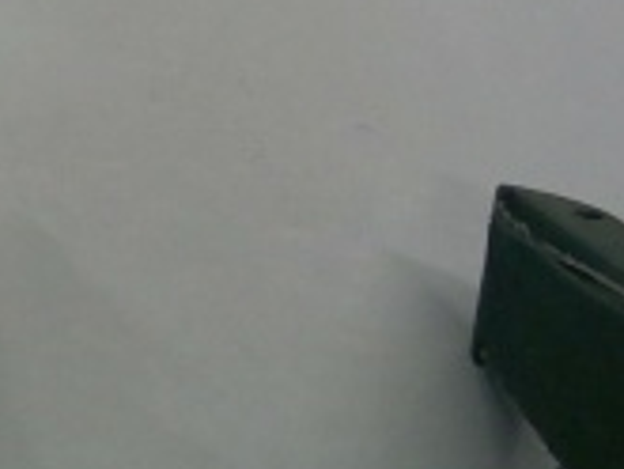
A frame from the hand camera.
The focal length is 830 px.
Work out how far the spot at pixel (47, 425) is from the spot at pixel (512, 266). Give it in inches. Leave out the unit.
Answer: 2.3
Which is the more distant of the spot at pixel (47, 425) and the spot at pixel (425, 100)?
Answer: spot at pixel (425, 100)
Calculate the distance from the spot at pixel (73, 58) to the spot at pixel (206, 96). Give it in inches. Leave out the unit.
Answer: 0.9
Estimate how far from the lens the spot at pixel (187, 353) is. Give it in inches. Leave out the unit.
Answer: 4.4
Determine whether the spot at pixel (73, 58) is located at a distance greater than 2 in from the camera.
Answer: Yes
